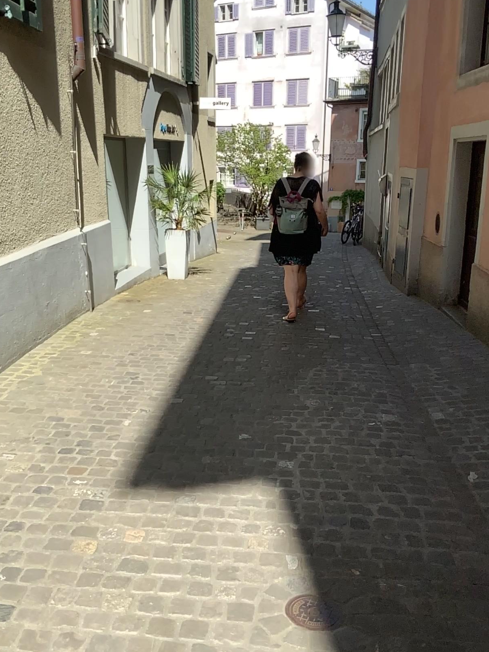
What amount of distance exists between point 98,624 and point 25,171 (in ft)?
12.8

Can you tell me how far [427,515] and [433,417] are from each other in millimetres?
1138

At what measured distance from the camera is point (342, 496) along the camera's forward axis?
9.17 ft

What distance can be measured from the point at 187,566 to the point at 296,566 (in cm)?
39

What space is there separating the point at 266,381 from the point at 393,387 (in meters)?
0.84

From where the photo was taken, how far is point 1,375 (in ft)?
13.9

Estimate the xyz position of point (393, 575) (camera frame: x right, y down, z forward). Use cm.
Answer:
(52, 87, 225)

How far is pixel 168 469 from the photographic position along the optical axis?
3.01 metres

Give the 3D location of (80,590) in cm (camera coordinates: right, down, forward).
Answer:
(-54, 87, 210)

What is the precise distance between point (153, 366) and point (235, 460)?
5.33ft

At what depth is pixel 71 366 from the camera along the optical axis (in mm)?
4482

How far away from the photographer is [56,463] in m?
3.01

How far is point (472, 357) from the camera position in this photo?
481 cm

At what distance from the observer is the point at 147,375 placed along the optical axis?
439 cm

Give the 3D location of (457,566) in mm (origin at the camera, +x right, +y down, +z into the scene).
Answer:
(765, 864, 2319)

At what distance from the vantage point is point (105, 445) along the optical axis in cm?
324

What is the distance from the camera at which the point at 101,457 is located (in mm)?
3103
